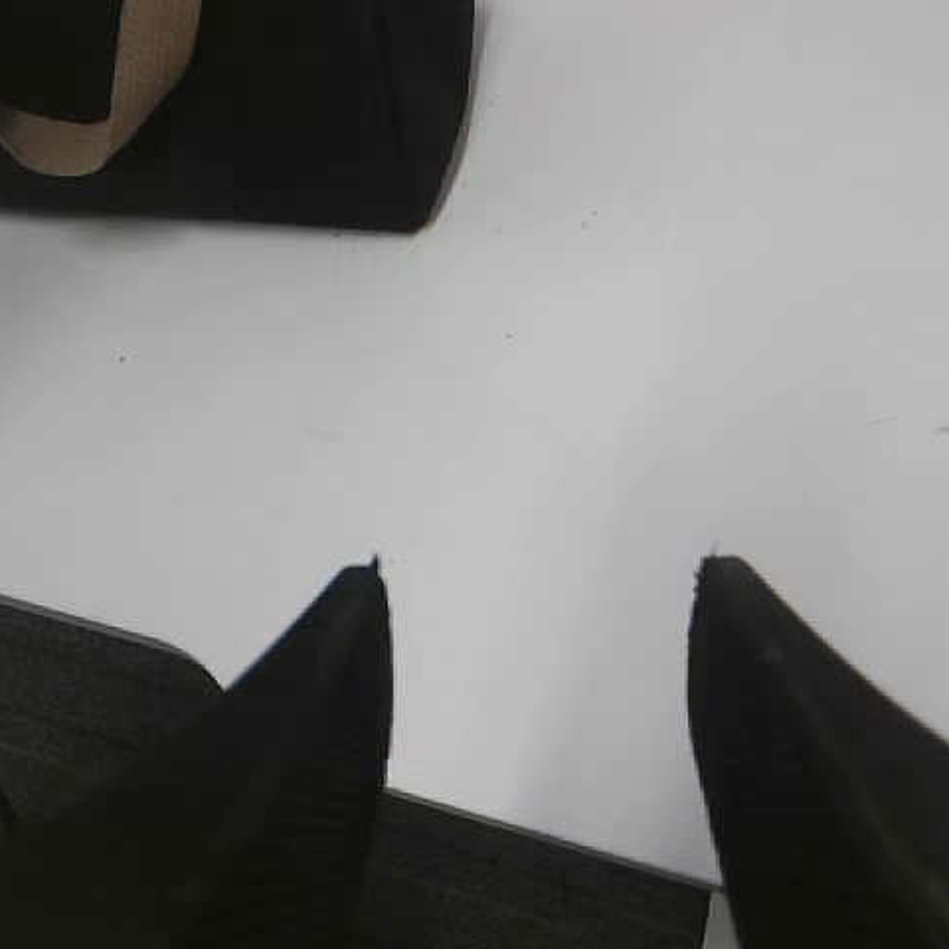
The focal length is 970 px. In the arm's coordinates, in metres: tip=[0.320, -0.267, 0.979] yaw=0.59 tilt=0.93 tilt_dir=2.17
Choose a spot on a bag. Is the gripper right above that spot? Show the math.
Bag: pixel (293, 109)
Where the gripper would land: (545, 844)
Gap right in the picture ≈ -0.090 m
Gap up in the picture ≈ 0.250 m
Picture right, in the arm's axes = (cos(yaw), sin(yaw)) = (cos(0.59), sin(0.59)) = (0.831, 0.556)
Picture up, in the arm's axes = (-sin(yaw), cos(yaw)) = (-0.556, 0.831)
Move = gap right × picture right + gap up × picture up = -0.090 × (0.831, 0.556) + 0.250 × (-0.556, 0.831) = (-0.214, 0.158) m
Goal = tip + move = (0.320, -0.267) + (-0.214, 0.158) = (0.106, -0.109) m
Distance to move = √((-0.214)² + 0.158²) = 0.266 m
Lined up (within 0.02 m)? 0.266 ≥ 0.02, so no
